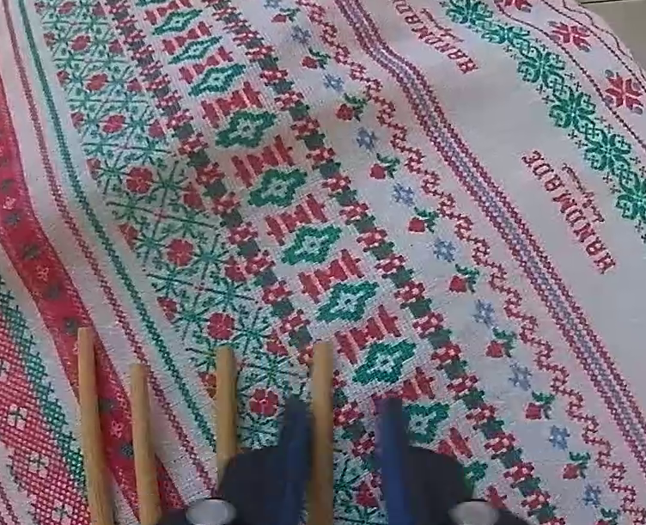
**Do you think point (x=128, y=6) or point (x=581, y=411) is closer to the camera?**
Point (x=581, y=411)

**If you measured from the camera, would point (x=384, y=14) or point (x=171, y=341) be closer?**
Point (x=171, y=341)

**Point (x=518, y=459) is it farther from camera than point (x=357, y=168)?**
Nope

**9.9 inches — is point (x=56, y=207) closer than that to the camera?**
Yep

